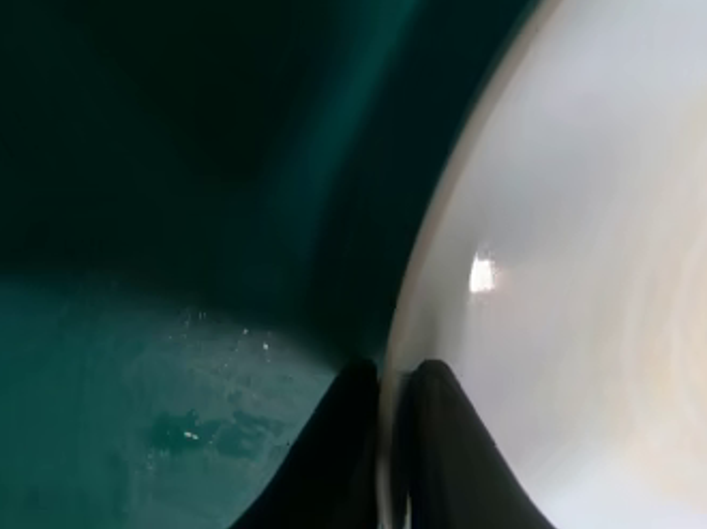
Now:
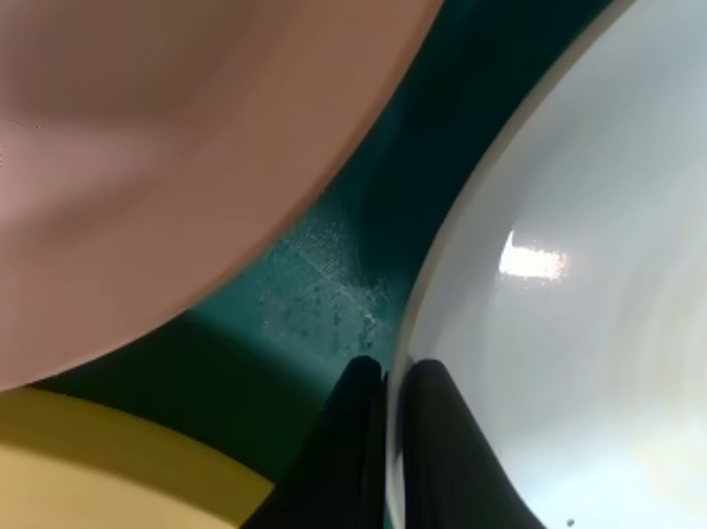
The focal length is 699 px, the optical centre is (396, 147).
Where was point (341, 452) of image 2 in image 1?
on the gripper
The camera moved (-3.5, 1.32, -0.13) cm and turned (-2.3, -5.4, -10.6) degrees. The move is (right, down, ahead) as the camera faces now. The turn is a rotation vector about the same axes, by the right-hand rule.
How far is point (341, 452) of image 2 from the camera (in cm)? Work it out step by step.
Match in image 1: it moves with the camera, so can't triangulate
Estimated depth ≈ 6.7 cm
